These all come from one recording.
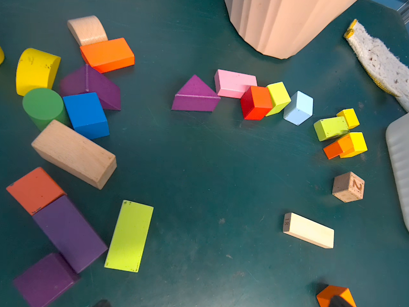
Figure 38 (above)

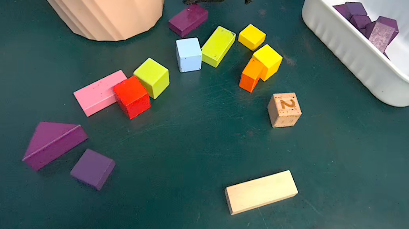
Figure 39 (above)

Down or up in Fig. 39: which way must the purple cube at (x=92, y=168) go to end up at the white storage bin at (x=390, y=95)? up
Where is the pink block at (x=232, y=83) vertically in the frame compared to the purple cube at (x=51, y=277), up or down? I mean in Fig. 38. up
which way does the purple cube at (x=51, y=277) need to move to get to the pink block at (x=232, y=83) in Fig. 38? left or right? right
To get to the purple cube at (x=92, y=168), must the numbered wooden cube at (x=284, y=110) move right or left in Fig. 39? left
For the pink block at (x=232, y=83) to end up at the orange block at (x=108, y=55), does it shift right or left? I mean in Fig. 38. left
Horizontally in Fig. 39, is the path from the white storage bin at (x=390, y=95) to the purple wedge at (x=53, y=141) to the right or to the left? left
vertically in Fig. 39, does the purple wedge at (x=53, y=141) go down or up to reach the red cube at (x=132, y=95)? up
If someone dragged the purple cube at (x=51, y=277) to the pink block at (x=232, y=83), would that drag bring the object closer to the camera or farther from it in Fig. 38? farther
